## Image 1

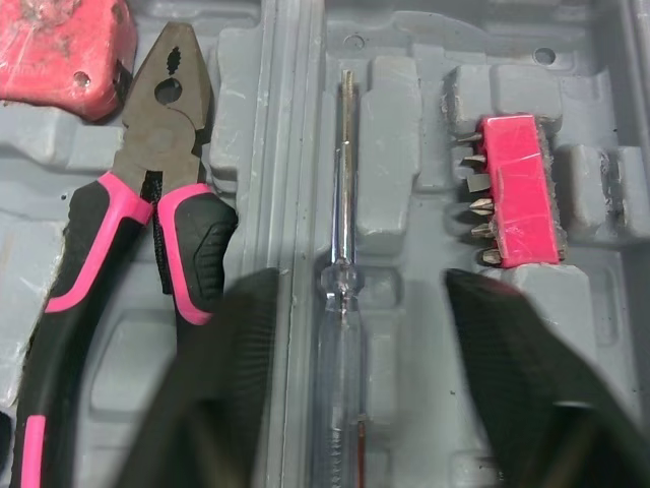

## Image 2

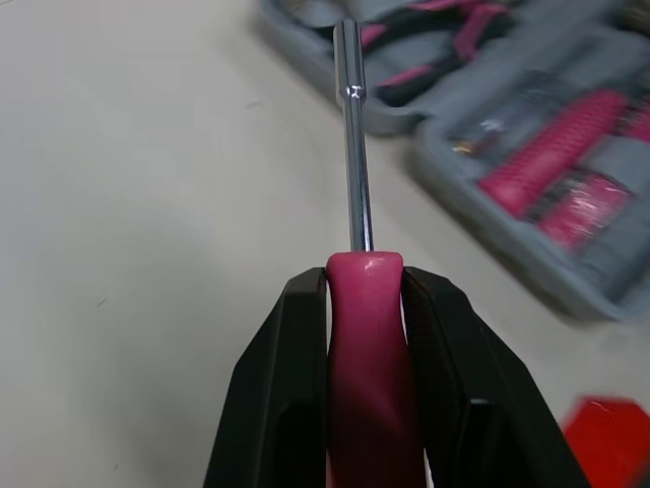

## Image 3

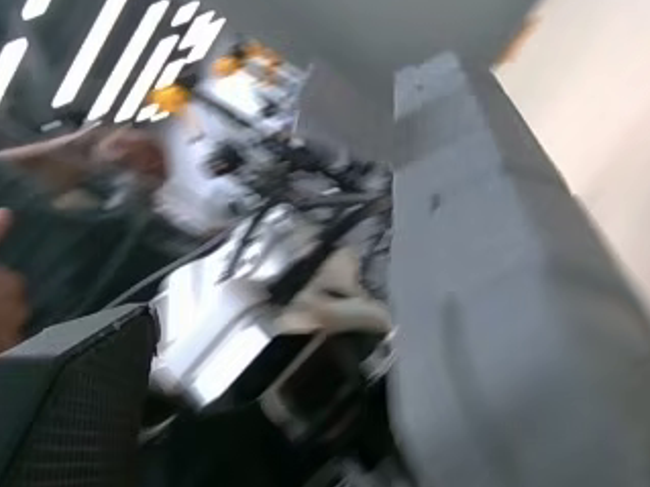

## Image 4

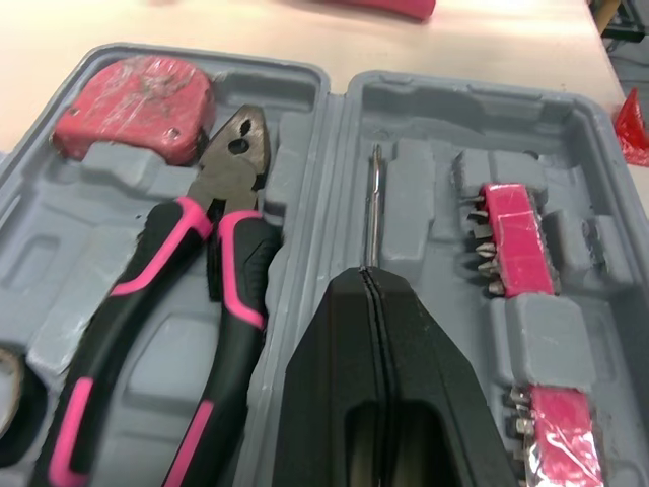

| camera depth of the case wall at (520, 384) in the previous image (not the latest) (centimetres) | 8 |
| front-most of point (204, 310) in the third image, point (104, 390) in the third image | point (104, 390) in the third image |
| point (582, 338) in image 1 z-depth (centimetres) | 11 |
